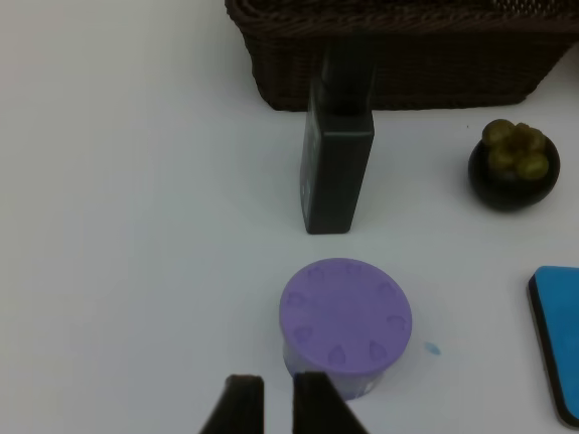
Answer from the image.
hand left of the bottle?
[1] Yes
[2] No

[1] Yes

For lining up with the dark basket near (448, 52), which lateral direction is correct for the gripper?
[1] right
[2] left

[1] right

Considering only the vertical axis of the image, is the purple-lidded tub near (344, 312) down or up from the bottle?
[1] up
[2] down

[2] down

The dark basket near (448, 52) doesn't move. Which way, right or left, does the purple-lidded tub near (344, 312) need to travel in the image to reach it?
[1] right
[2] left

[1] right

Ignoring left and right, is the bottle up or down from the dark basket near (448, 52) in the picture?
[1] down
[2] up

[1] down

